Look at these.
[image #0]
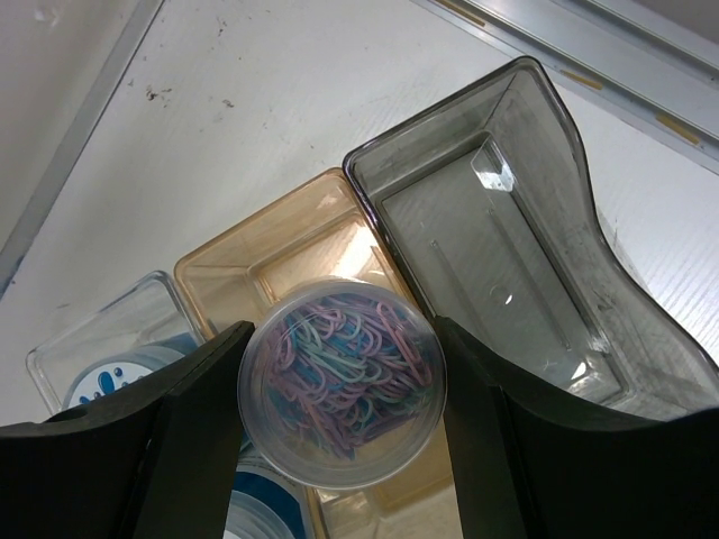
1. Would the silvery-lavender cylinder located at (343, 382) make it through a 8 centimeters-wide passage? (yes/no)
Yes.
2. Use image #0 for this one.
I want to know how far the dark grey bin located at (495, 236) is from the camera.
Around 22.0 centimeters.
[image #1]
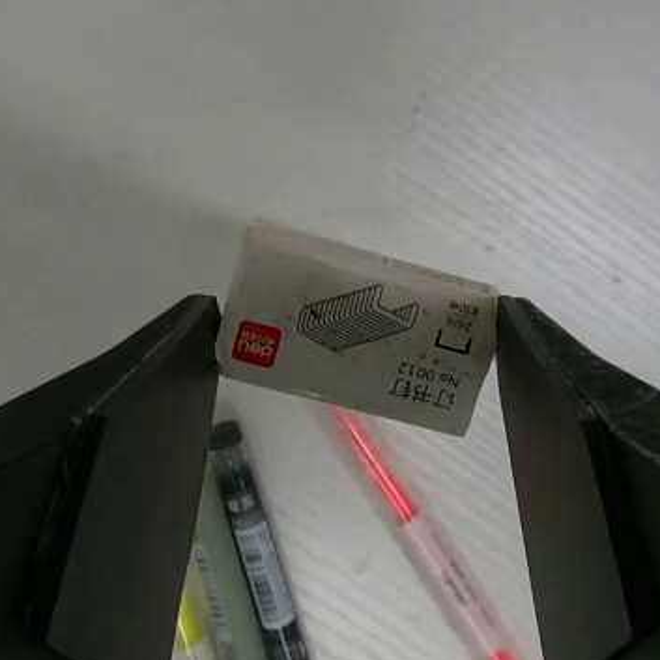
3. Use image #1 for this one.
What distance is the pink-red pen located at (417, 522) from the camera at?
Around 21.0 centimeters.
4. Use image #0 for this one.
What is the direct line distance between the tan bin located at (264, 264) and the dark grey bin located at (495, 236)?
Around 11.9 centimeters.
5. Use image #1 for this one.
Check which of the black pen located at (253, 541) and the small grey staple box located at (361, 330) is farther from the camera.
The black pen.
